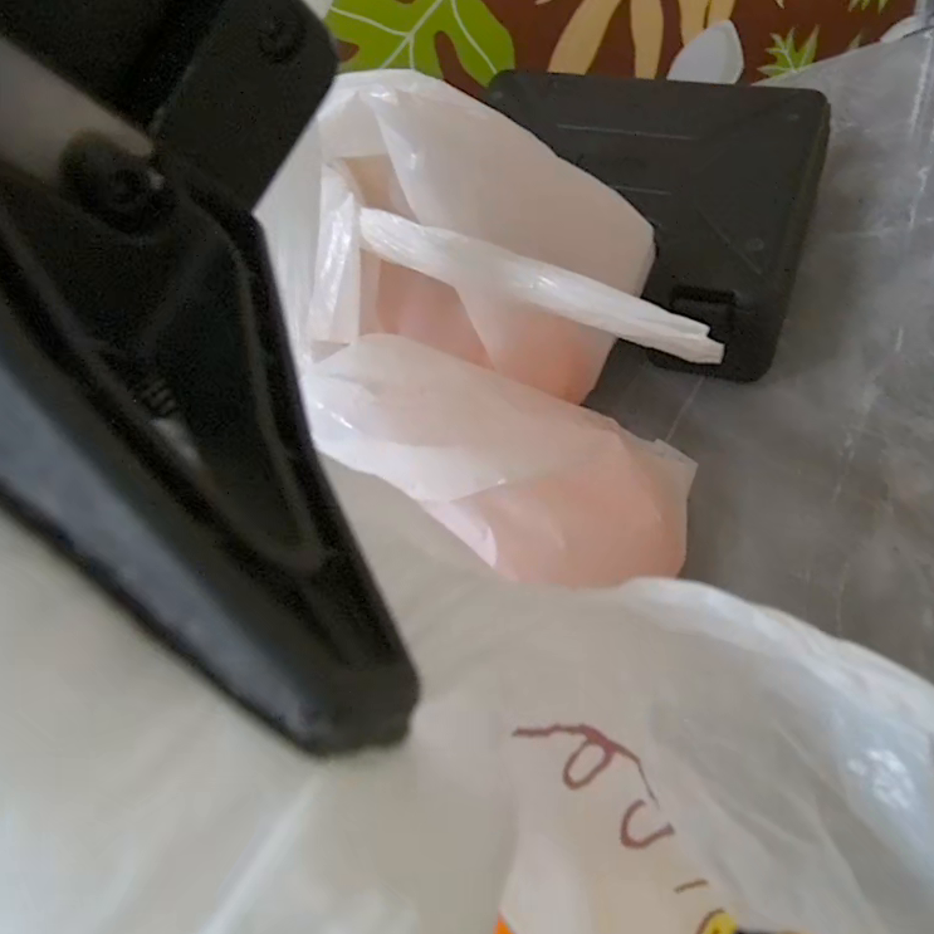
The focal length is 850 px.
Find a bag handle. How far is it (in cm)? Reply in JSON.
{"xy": [450, 257], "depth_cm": 34.7}
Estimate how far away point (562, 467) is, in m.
0.313
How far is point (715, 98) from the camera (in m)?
0.532
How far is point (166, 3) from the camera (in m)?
0.103
